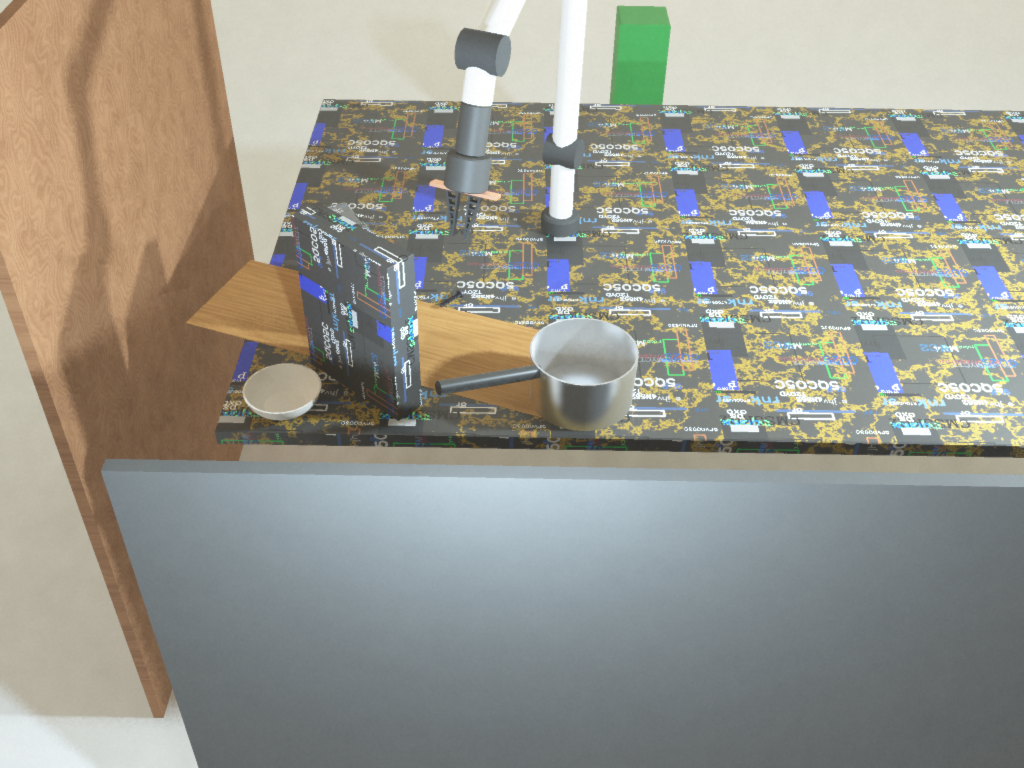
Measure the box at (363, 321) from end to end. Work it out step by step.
True size ≈ 30.1 cm
Endpoints: (349, 220), (375, 405)
Size in the image = √((375 - 349)² + (405 - 220)²) = 187 px
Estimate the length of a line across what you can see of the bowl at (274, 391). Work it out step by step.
True size ≈ 11.8 cm
Endpoints: (243, 391), (319, 391)
Size in the image = 319 - 243 = 76 px
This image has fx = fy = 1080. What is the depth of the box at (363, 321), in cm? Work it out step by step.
Distance = focal length × true size / size in the image = 1080 × 30.1 / 187 = 173.8 cm
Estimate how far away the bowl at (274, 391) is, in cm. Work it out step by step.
Distance = focal length × true size / size in the image = 1080 × 11.8 / 76 = 167.7 cm
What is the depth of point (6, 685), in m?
2.232
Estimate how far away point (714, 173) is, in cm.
231.1
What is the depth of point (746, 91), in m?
4.404
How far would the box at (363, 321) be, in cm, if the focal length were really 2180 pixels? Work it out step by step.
Distance = focal length × true size / size in the image = 2180 × 30.1 / 187 = 350.9 cm
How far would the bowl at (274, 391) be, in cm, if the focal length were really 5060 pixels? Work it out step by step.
Distance = focal length × true size / size in the image = 5060 × 11.8 / 76 = 785.6 cm
